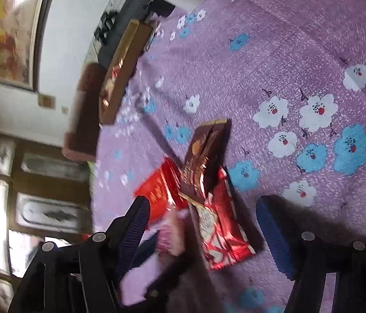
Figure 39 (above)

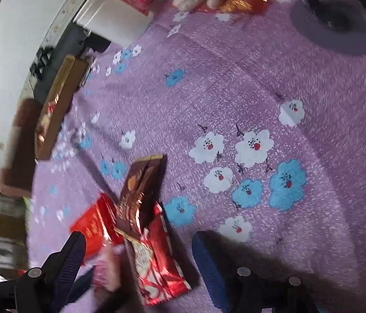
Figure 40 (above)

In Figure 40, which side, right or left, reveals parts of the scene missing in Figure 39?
right
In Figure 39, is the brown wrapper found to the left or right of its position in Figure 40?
right
